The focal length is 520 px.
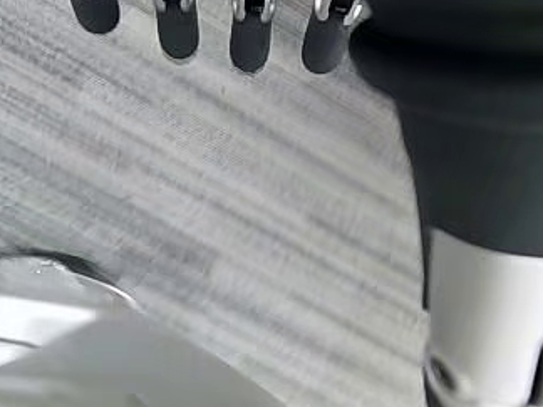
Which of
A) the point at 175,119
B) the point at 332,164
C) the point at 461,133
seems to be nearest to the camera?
the point at 461,133

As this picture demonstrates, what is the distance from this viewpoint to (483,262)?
0.066 meters

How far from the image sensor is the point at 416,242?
0.727m

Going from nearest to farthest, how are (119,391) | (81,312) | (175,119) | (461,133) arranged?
(461,133) → (119,391) → (81,312) → (175,119)

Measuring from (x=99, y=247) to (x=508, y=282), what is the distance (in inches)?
21.88

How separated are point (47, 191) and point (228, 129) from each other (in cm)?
22.9

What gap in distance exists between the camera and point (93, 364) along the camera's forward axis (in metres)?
0.214

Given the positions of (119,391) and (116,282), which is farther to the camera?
(116,282)

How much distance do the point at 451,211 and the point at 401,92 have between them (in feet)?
0.051

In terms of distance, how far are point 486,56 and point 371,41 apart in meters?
0.016

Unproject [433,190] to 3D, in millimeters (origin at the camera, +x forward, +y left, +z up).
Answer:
(68, -20, 2)

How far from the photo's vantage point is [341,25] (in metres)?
0.152

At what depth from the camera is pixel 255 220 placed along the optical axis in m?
0.647

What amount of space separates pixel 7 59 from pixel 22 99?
0.049 metres

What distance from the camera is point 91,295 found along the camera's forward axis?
0.562 m

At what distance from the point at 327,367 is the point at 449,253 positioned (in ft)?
2.045

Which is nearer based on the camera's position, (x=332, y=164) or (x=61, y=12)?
(x=61, y=12)

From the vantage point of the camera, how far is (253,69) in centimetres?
20.3

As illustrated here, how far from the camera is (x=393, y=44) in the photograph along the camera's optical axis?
63mm

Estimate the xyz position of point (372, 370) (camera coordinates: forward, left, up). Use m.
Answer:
(0.681, -0.125, -0.211)

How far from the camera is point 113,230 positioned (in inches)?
22.86

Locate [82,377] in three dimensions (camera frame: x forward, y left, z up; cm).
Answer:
(17.1, 6.3, -5.9)

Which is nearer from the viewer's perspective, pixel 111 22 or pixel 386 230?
pixel 111 22
